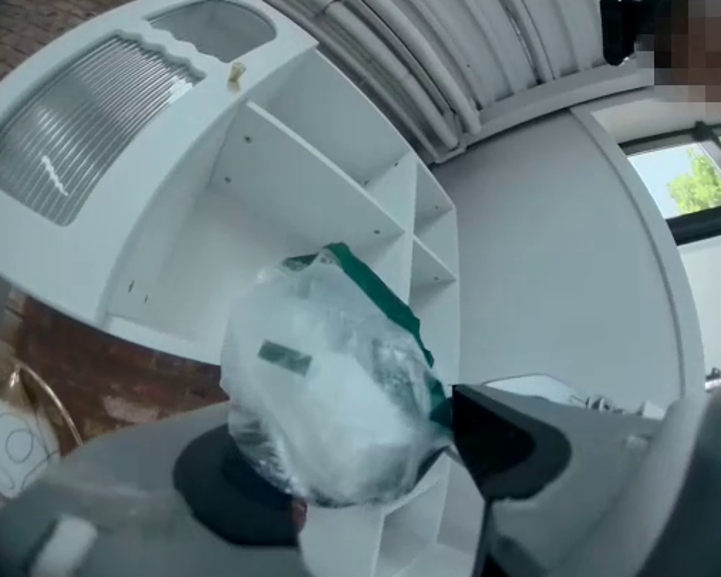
### Is the surface at (336, 238) less than 0.3 m from the camera? (Y/N)
N.

### Along the camera's viewing axis, how much farther is the surface at (410, 142) than the surface at (184, 169), in metres? Leave out the unit.
0.939

### Can you tell me which is farther away, the surface at (293, 175) or the surface at (418, 292)?
surface at (418, 292)

### At what distance from the camera does the surface at (452, 88) appear, in metres? Leave out the unit.
0.710

### Looking at this photo, what's the depth of the surface at (551, 158), in metres? Leave out the unit.
0.734

